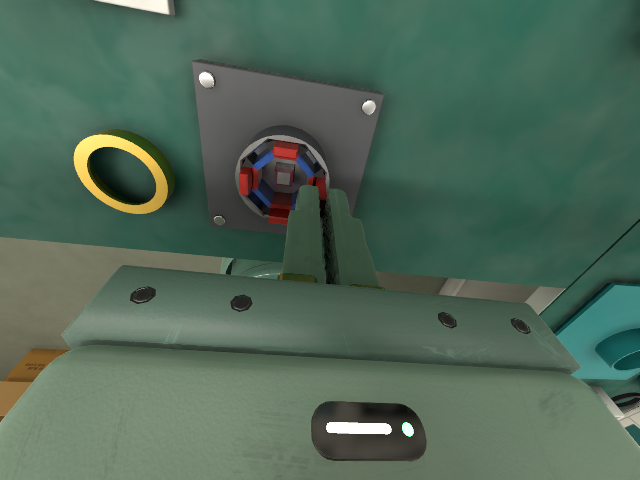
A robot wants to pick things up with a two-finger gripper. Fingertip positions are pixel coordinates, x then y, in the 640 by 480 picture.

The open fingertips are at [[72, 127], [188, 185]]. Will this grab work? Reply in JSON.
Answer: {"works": true}

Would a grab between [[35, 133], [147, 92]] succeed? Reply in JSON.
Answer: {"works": false, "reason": "misses"}

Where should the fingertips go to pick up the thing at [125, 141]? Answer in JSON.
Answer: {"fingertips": [[74, 119], [175, 213]]}

